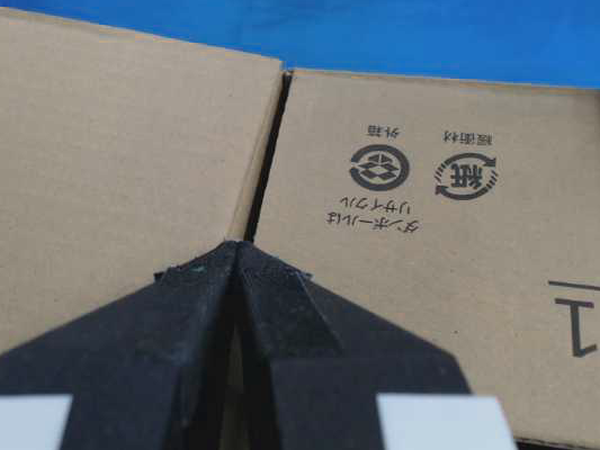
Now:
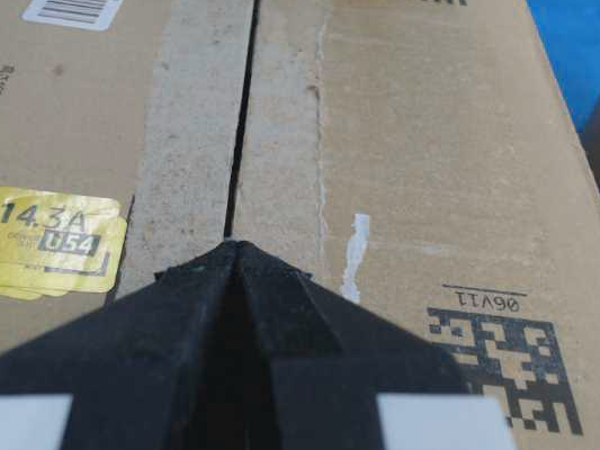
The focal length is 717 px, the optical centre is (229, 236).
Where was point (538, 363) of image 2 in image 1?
out of view
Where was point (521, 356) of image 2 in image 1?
out of view
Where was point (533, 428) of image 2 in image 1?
out of view
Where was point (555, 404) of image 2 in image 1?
out of view
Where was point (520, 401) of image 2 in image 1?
out of view
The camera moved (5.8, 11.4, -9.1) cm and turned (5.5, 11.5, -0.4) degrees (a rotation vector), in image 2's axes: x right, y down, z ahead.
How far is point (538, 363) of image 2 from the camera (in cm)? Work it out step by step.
Match in image 1: out of view, so can't triangulate
Depth ≈ 18.5 cm
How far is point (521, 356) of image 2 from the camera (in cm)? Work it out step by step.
Match in image 1: out of view, so can't triangulate
Depth ≈ 18.6 cm
